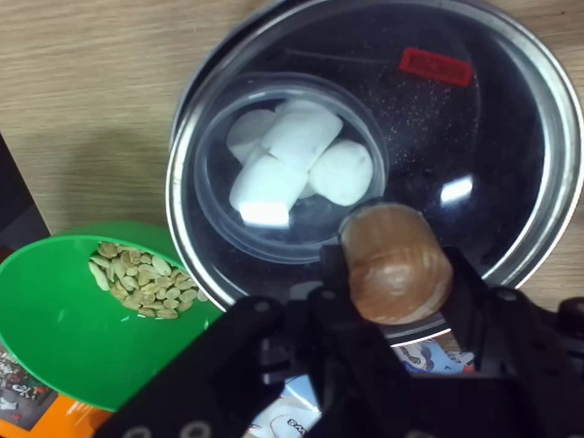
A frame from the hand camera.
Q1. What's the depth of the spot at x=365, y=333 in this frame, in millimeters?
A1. 100

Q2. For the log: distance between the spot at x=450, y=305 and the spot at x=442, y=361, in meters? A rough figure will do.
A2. 0.19

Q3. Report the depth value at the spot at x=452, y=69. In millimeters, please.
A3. 178

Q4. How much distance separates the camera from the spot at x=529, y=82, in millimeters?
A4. 169

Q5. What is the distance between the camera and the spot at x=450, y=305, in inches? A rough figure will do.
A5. 6

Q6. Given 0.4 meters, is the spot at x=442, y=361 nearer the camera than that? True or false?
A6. true

